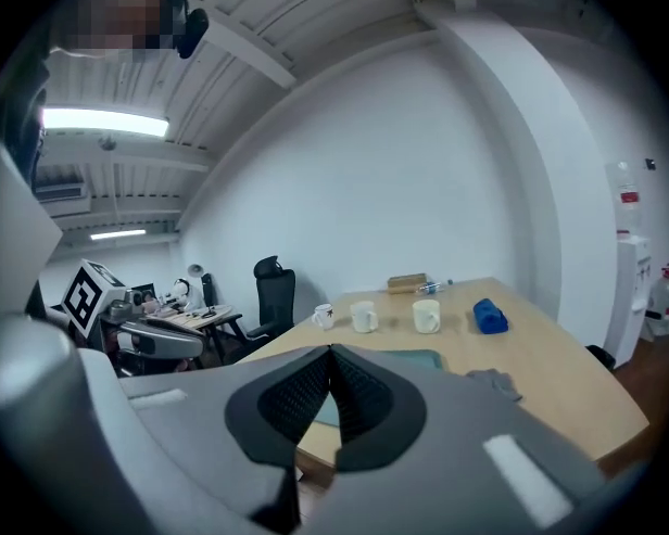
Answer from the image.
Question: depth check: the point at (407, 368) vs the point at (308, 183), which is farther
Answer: the point at (308, 183)

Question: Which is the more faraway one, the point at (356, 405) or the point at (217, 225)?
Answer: the point at (217, 225)

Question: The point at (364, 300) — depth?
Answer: 101.2cm

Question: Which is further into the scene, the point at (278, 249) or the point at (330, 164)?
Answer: the point at (278, 249)

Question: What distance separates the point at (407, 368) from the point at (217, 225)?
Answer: 273.3cm

